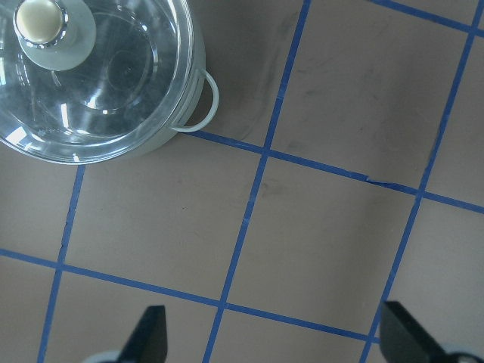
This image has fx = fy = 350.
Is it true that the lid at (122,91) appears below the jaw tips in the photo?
no

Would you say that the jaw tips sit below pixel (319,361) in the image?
no

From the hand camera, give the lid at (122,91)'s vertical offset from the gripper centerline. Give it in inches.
5.5in up

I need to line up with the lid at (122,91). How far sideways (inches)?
6.1in left

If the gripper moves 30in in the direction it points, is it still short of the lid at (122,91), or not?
no

